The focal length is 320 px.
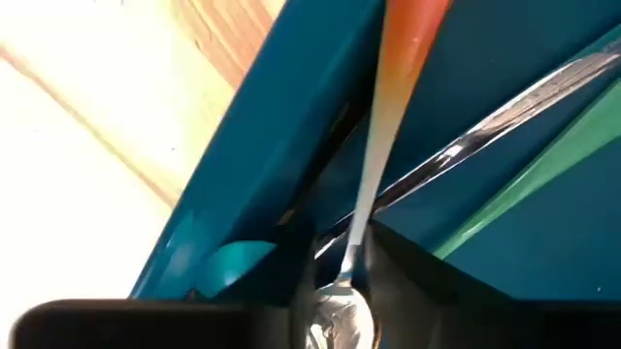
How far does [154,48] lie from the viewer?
11.0cm

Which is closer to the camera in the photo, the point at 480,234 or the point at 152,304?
the point at 152,304

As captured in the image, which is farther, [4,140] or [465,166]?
[4,140]

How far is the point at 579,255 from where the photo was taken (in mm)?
119

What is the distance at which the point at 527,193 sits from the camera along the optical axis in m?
0.109

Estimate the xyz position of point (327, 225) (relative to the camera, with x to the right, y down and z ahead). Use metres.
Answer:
(0.005, 0.017, 0.113)

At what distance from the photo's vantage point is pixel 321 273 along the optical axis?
120mm

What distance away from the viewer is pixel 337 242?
11.5 centimetres

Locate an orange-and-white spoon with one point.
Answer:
(382, 126)

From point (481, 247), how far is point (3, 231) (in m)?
0.212

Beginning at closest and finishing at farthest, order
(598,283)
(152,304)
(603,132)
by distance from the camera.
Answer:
(152,304) < (603,132) < (598,283)

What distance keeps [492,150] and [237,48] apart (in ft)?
0.303

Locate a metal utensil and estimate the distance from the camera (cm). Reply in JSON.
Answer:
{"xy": [505, 111], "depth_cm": 9.8}

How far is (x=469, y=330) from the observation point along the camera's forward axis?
1.92 inches

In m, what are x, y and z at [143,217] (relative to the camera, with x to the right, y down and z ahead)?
(-0.074, 0.017, 0.136)

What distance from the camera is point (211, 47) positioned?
4.25 inches

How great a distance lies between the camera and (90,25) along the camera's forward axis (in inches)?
4.32

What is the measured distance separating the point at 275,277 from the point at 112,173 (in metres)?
0.101

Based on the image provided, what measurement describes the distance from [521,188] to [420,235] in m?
0.038
